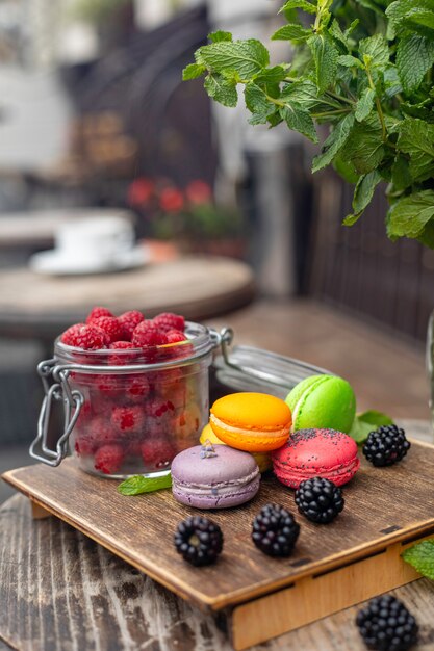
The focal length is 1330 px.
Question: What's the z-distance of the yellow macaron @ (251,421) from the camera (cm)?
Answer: 71.0 cm

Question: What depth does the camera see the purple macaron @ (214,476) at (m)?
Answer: 0.694 m

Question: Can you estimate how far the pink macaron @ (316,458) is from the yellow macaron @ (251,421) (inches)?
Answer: 1.6 in

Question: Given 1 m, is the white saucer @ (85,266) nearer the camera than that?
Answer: no

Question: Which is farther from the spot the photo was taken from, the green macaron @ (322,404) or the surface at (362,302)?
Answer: the surface at (362,302)

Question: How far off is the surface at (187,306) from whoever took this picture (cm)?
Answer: 138.4 cm

